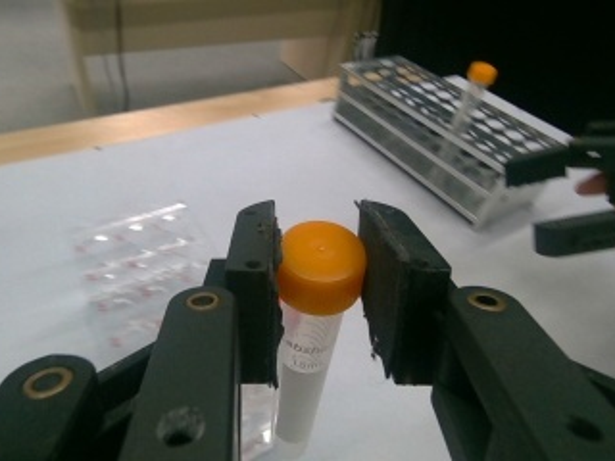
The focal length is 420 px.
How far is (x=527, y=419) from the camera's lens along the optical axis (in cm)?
5.0

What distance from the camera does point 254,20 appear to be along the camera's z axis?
158.6 cm

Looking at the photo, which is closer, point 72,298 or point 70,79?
point 72,298

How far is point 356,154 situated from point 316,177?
0.239 ft

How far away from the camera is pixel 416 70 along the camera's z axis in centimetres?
53.2

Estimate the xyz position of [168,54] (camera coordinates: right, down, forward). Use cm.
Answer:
(-78.0, -98.3, 226.6)

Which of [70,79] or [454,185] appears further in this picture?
[70,79]

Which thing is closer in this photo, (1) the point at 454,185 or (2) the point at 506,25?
(1) the point at 454,185

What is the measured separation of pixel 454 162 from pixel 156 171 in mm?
304

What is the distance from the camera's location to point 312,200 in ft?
1.40

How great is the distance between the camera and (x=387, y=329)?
87 mm

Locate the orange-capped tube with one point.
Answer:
(310, 325)

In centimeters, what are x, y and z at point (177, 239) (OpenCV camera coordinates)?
(-8.5, 0.6, 26.7)

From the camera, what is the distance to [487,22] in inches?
47.97

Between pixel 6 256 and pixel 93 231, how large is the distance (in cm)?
12.4

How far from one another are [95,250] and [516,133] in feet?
1.31

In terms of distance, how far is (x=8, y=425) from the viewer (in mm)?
46

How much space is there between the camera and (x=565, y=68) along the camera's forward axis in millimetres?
1072
